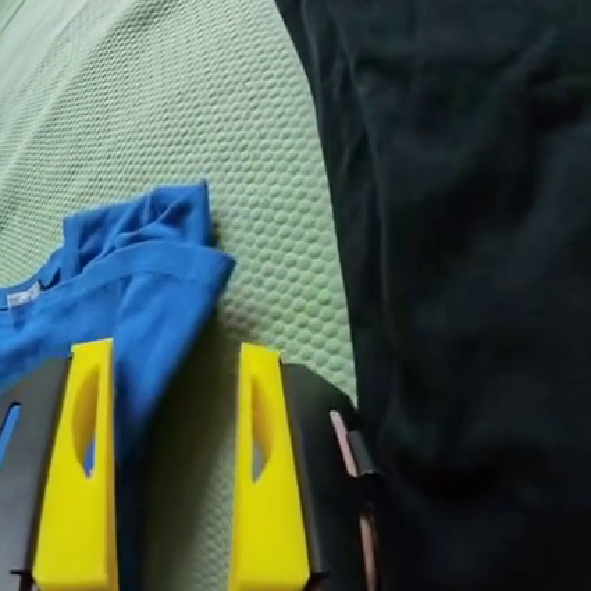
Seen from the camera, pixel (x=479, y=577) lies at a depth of 9.0 cm.
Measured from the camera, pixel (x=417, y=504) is 11.0 cm away.
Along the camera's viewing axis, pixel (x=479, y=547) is 9.1 cm out.
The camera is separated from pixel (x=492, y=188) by 9.8 cm.
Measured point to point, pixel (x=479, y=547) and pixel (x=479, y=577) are 1.1 cm apart.
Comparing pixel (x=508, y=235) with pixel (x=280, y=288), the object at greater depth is pixel (x=280, y=288).
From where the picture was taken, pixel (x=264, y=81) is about 21.3 cm away.
